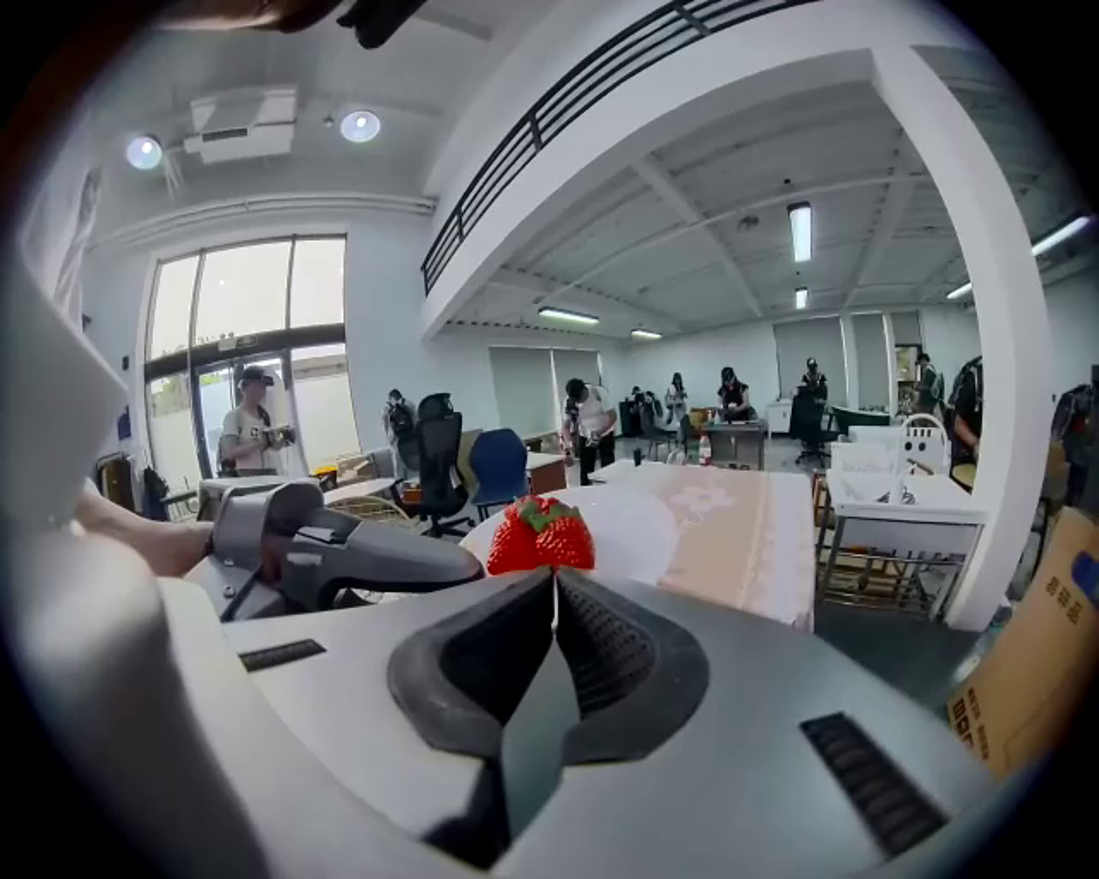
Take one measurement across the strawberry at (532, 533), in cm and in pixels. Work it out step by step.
Physical size ≈ 5.8 cm
Opposite edges: (493, 536), (589, 531)
Size in pixels = √((589 − 493)² + (536 − 531)²) = 96 px
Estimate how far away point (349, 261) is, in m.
3.029
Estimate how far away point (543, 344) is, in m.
5.229
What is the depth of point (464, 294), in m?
2.635
